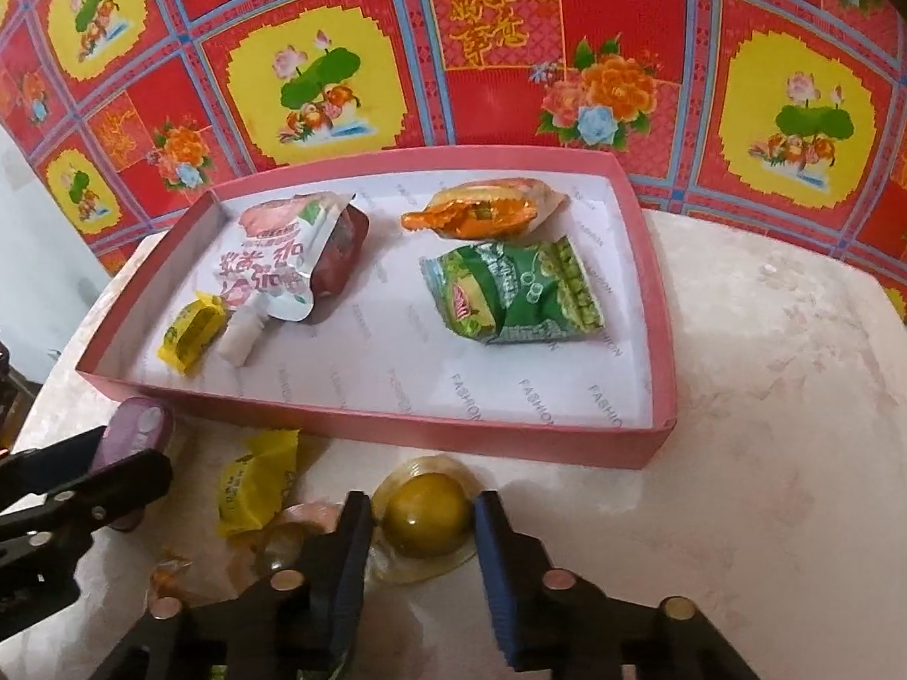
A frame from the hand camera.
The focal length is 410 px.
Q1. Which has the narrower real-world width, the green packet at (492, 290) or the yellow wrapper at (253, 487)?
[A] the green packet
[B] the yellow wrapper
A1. B

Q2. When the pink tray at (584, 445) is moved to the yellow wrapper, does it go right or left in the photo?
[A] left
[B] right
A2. A

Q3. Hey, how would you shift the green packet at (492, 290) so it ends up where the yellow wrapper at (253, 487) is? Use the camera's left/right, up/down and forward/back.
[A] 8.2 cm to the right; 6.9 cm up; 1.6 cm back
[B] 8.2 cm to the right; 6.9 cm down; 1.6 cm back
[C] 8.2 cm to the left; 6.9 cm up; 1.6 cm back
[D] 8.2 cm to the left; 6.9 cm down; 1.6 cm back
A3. D

